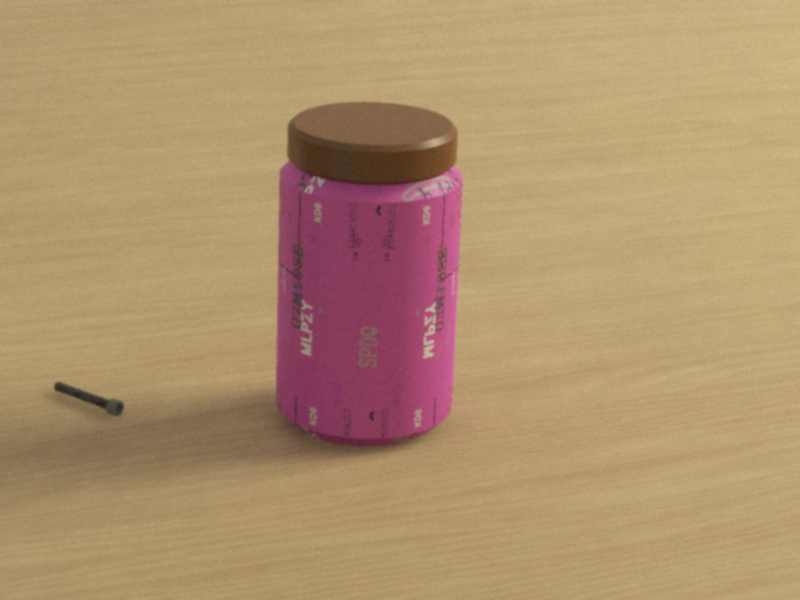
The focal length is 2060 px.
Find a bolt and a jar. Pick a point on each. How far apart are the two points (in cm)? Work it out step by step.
Bolt: at (91, 398), depth: about 80.2 cm
Jar: at (368, 272), depth: about 74.8 cm
Difference across the image: about 11.9 cm
Depth difference = 80.2 - 74.8 = 5.4 cm
Total distance = sqrt(difference across the image^2 + depth difference^2) = sqrt(11.9^2 + 5.4^2) = 13.1 cm
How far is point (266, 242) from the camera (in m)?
0.996
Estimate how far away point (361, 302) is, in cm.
75.2
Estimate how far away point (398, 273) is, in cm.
75.0
